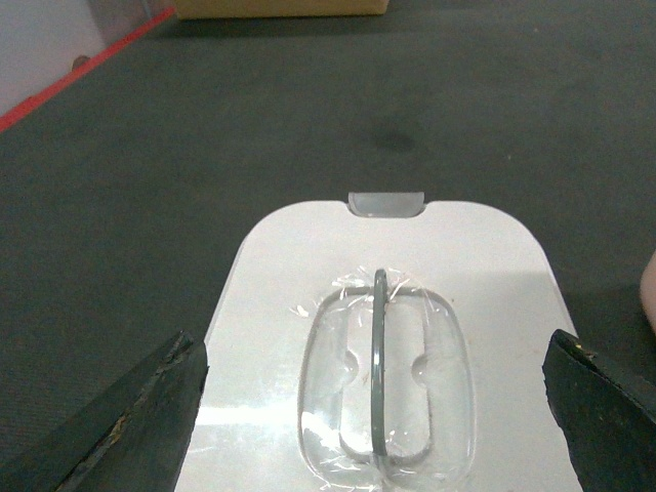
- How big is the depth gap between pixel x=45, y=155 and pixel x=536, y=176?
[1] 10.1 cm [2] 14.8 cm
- [1] 10.1 cm
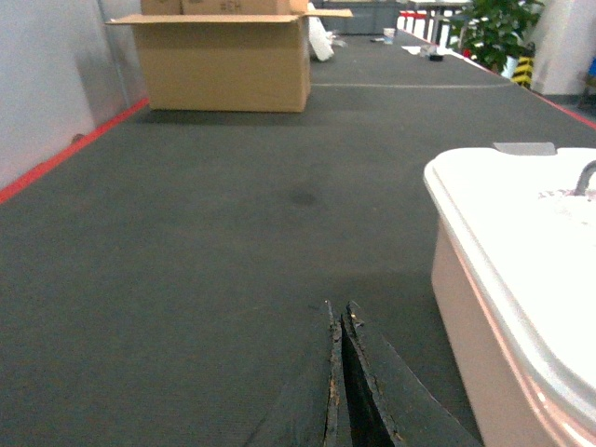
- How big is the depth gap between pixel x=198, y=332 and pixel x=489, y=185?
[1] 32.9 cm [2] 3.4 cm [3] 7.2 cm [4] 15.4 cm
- [3] 7.2 cm
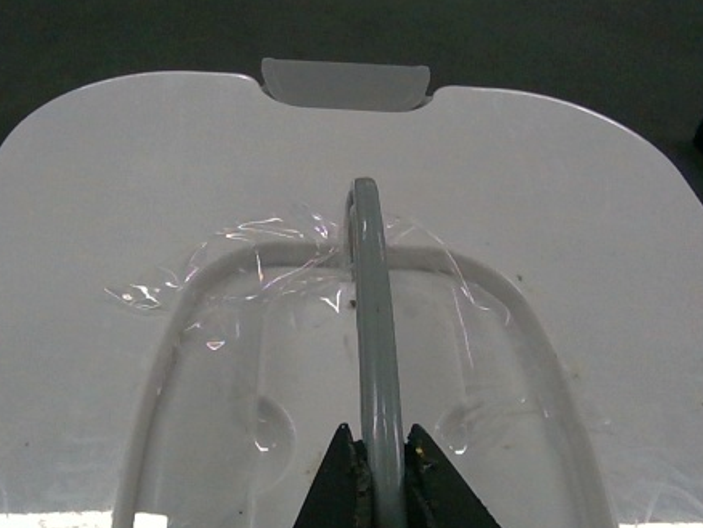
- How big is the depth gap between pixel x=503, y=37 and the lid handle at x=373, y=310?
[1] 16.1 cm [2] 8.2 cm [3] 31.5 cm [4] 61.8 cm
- [4] 61.8 cm
